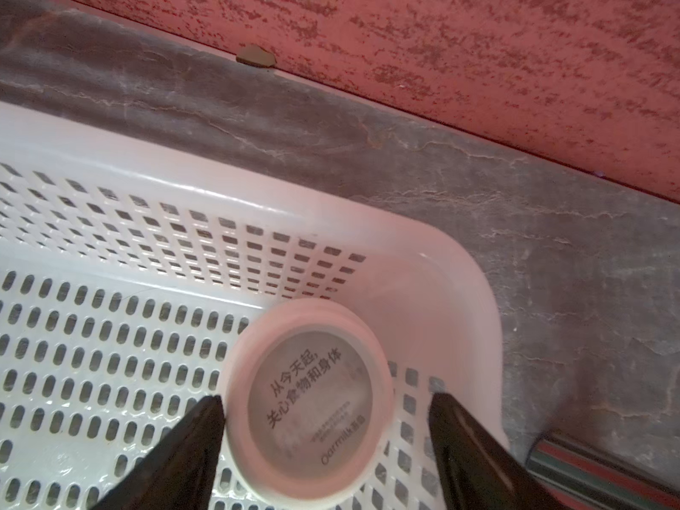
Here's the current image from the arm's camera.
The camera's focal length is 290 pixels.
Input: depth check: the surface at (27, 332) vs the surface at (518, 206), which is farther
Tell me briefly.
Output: I'd go with the surface at (518, 206).
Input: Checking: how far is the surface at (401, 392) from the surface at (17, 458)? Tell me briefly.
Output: They're about 202 mm apart.
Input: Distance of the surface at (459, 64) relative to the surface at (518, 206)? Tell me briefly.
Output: About 119 mm apart.
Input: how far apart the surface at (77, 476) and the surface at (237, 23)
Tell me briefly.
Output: It's about 290 mm.
